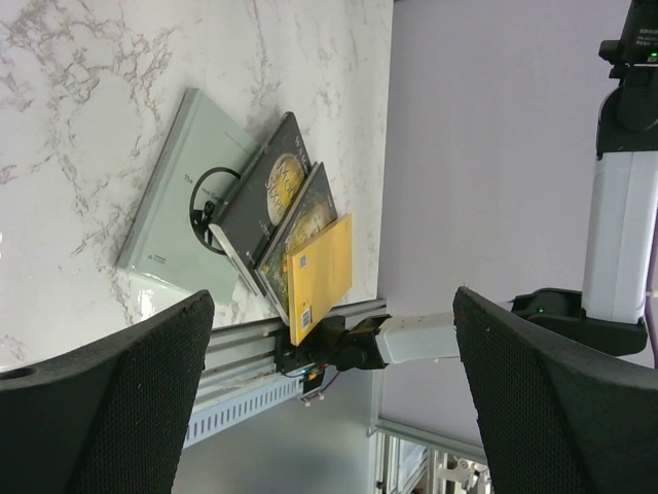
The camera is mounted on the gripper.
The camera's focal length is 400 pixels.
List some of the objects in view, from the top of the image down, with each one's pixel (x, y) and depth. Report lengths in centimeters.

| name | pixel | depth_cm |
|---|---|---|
| gray-green book | [205, 153] | 46.3 |
| black book | [314, 208] | 62.7 |
| black book | [248, 218] | 49.5 |
| yellow book | [320, 271] | 65.3 |

